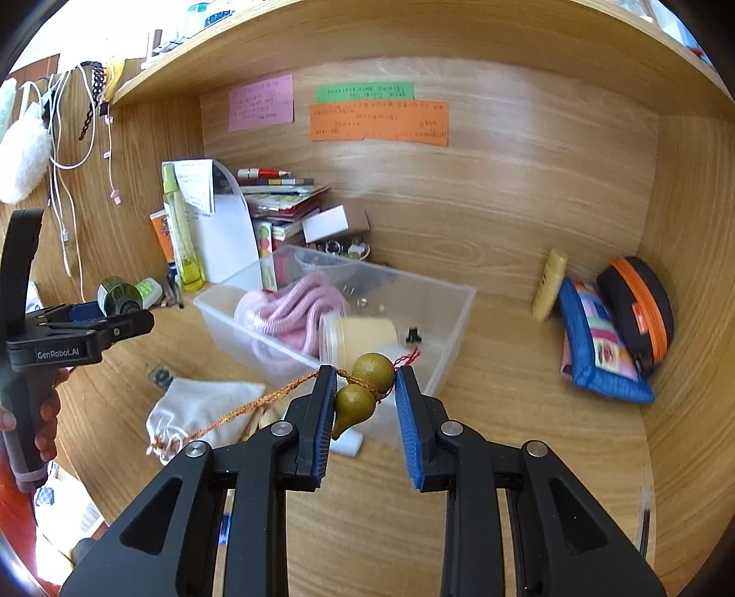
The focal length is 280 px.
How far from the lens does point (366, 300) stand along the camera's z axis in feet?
1.18

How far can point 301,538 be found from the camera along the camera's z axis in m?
0.15

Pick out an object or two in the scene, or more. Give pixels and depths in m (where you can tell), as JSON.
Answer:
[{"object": "blue pouch", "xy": [602, 349], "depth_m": 0.212}, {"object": "clear plastic box", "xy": [460, 294]}, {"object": "pink cord", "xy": [294, 308]}, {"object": "black-orange case", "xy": [639, 303]}, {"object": "olive gourd charm", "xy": [365, 391], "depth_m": 0.107}]

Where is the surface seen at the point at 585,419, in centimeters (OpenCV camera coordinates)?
(23.5, 12.1, 21.2)

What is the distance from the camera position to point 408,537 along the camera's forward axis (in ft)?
0.49

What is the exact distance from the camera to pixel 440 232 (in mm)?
396

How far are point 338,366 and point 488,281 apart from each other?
0.29 metres

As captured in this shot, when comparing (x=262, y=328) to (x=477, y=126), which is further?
(x=477, y=126)

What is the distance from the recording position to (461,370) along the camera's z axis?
28.8 cm

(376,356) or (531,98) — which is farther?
(531,98)

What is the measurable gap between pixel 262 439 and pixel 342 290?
31.1 centimetres

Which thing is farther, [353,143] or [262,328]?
[353,143]

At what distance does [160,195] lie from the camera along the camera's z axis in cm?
39.6

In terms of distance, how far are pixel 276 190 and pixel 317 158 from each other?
8.9 cm

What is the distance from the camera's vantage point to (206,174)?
278mm

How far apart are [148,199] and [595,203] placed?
713mm

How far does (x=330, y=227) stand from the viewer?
376 millimetres

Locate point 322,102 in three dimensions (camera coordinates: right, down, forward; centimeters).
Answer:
(-6.1, -30.4, 34.5)
